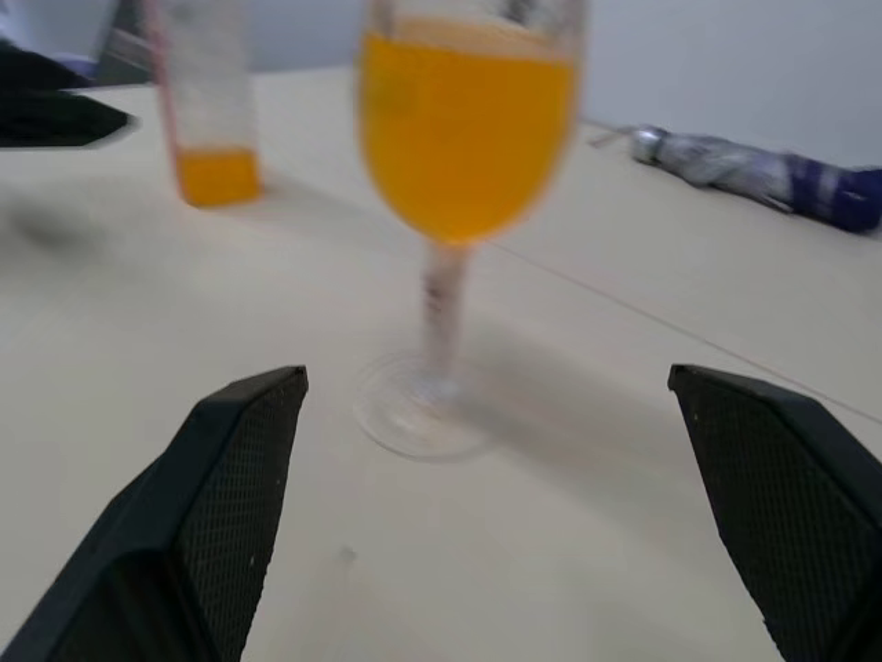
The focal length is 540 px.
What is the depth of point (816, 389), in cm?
27.4
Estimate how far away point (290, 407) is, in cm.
9.1
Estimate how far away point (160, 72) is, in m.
0.335
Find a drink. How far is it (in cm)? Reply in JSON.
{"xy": [212, 175], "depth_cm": 38.2}
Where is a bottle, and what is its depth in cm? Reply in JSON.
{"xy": [197, 35], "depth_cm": 33.4}
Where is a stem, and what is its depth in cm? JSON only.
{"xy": [448, 261], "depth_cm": 19.0}
